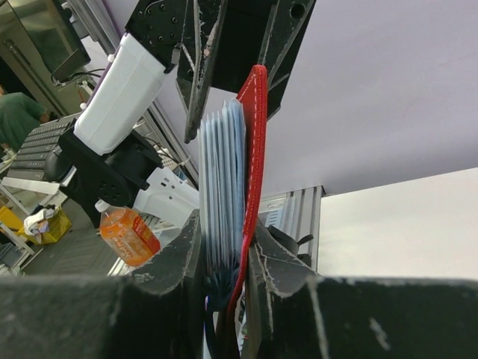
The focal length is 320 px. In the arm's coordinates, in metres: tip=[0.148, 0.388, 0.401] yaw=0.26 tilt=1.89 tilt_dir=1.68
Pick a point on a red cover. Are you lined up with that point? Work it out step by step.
Red cover: at (258, 149)
Spot straight below the gripper: below the image
Offset right in the image ≈ 0.028 m
Offset up in the image ≈ -0.022 m (measured in the arm's xy plane; from this camera angle, the point appears above the landing spot)
Image right, in the arm's axes = (cos(yaw), sin(yaw)) = (cos(0.26), sin(0.26)) = (0.966, 0.257)
Image up, in the arm's axes = (-sin(yaw), cos(yaw)) = (-0.257, 0.966)
Move = offset right × image right + offset up × image up = 0.028 × (0.966, 0.257) + (-0.022) × (-0.257, 0.966) = (0.033, -0.014) m
New position = tip + move = (0.148, 0.388) + (0.033, -0.014) = (0.181, 0.374) m
Distance to move = √(0.033² + (-0.014)²) = 0.036 m
Lined up (within 0.02 m)? 0.036 ≥ 0.02, so no
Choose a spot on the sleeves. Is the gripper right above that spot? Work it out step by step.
Sleeves: at (221, 179)
Spot straight below the gripper: below the image
Offset right in the image ≈ 0.013 m
Offset up in the image ≈ -0.023 m (measured in the arm's xy plane; from this camera angle, the point appears above the landing spot)
Image right, in the arm's axes = (cos(yaw), sin(yaw)) = (cos(0.26), sin(0.26)) = (0.966, 0.257)
Image up, in the arm's axes = (-sin(yaw), cos(yaw)) = (-0.257, 0.966)
Move = offset right × image right + offset up × image up = 0.013 × (0.966, 0.257) + (-0.023) × (-0.257, 0.966) = (0.018, -0.019) m
New position = tip + move = (0.148, 0.388) + (0.018, -0.019) = (0.166, 0.369) m
Distance to move = √(0.018² + (-0.019)²) = 0.026 m
Lined up (within 0.02 m)? 0.026 ≥ 0.02, so no
